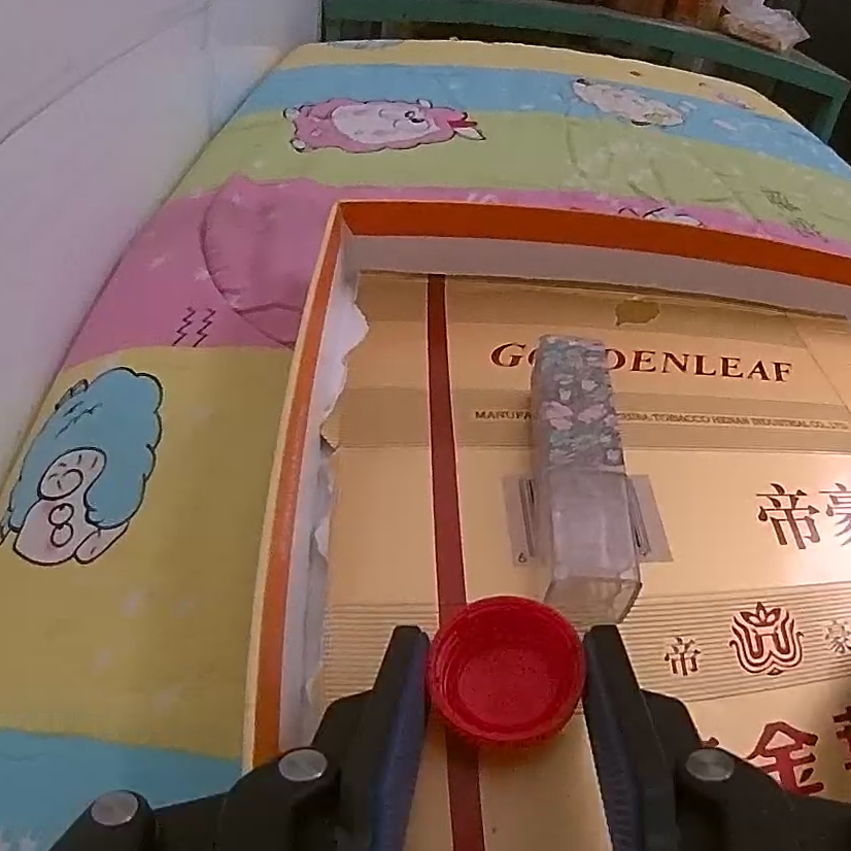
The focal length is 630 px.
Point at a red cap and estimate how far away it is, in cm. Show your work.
Location: (507, 681)
Edge pixels: (505, 594), (505, 746)
Apparent size = 746 − 594 = 152 px
Physical size ≈ 3.1 cm
Distance from the camera = focal length × physical size ÷ apparent size = 630 × 3.1 ÷ 152 = 12.8 cm
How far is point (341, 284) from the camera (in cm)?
20.5
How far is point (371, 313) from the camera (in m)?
0.209
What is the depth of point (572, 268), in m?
0.226
